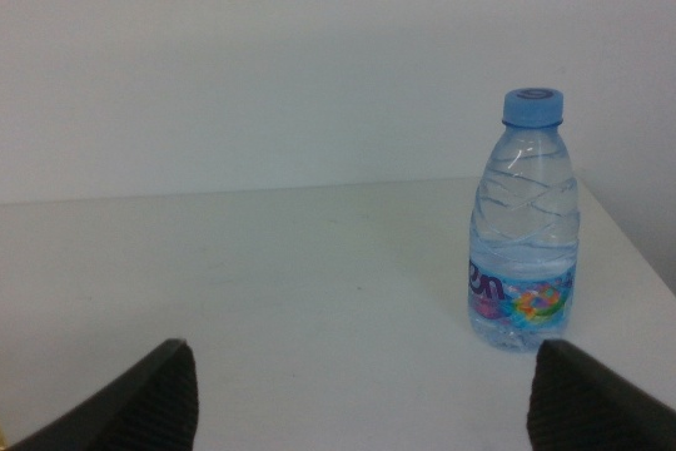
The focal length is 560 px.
| true width of the blue cap | 32 mm. |
| the bottle at (526, 217) length | 167 mm. |
| width of the bottle at (526, 217) in scene | 64 mm. |
| sensor-to-blue cap distance | 313 mm. |
